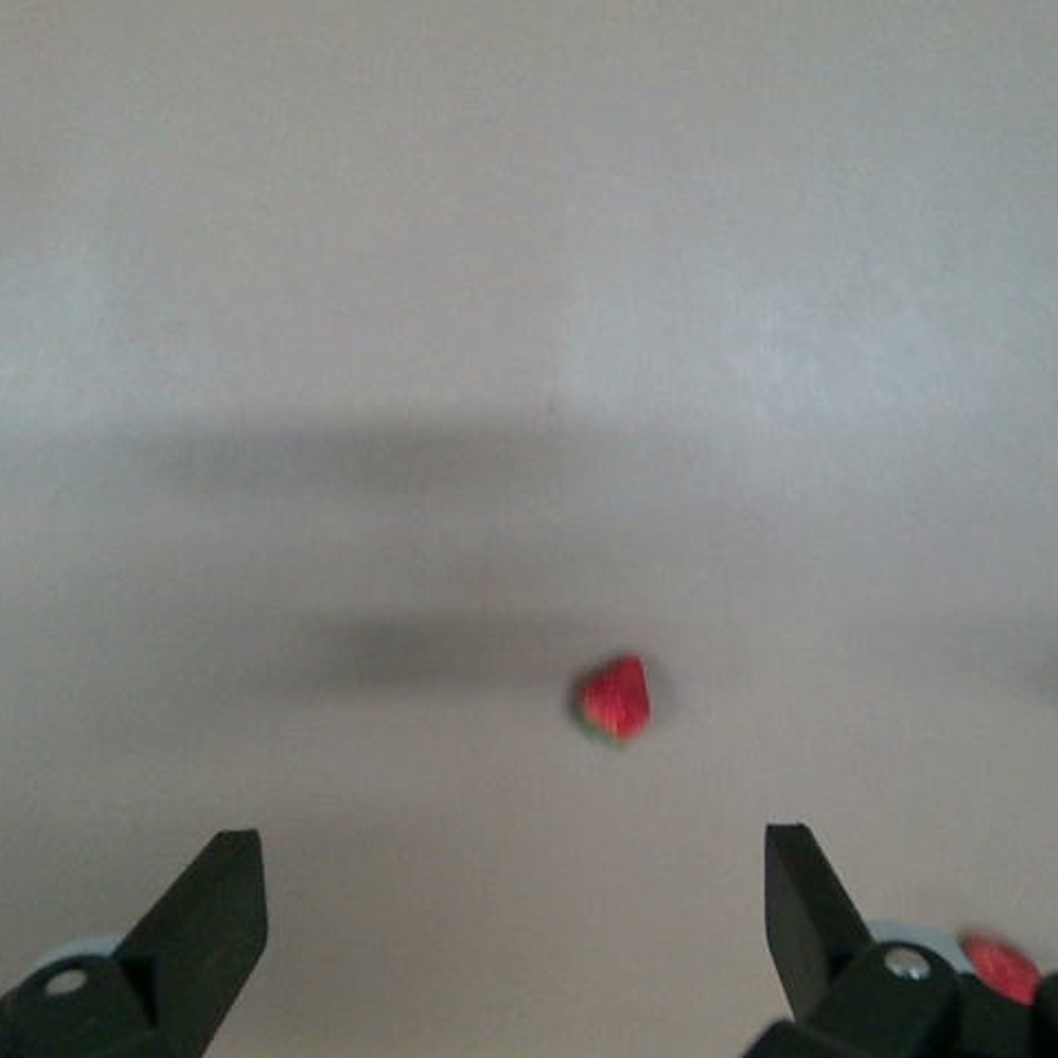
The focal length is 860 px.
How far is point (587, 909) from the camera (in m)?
0.395
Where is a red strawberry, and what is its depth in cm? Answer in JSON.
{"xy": [613, 706], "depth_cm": 35.7}
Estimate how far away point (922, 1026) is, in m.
0.093
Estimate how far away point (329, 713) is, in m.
0.387
